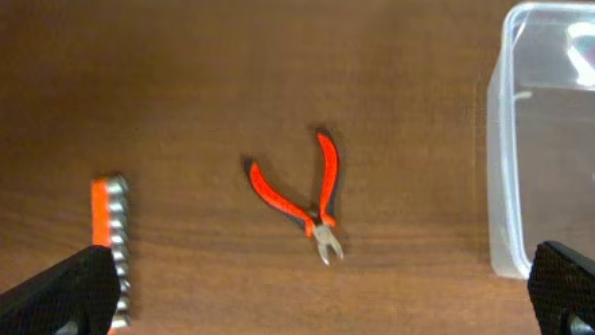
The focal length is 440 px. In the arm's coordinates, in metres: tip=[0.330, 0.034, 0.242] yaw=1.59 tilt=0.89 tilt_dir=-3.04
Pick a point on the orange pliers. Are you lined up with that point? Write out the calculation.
Orange pliers: pixel (318, 224)
Going straight down, the gripper lands at: (359, 299)
Offset right in the picture: about -0.030 m
Offset up in the picture: about 0.055 m
Picture right, in the arm's axes = (cos(yaw), sin(yaw)) = (cos(1.59), sin(1.59)) = (-0.019, 1.000)
Picture up, in the arm's axes = (-sin(yaw), cos(yaw)) = (-1.000, -0.019)
Move = offset right * picture right + offset up * picture up = -0.030 * (-0.019, 1.000) + 0.055 * (-1.000, -0.019) = (-0.054, -0.031) m
New position = tip + move = (0.330, 0.034) + (-0.054, -0.031) = (0.276, 0.003) m
Distance to move = sqrt((-0.054)^2 + (-0.031)^2) = 0.062 m
Lined up (within 0.02 m)? 0.062 >= 0.02, so no
